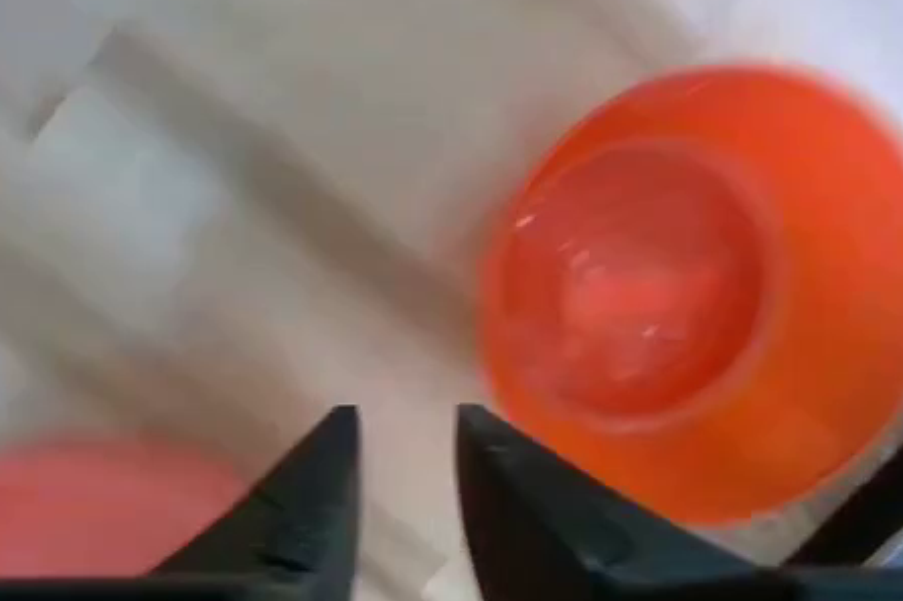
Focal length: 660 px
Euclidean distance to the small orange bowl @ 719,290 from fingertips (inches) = 5.6
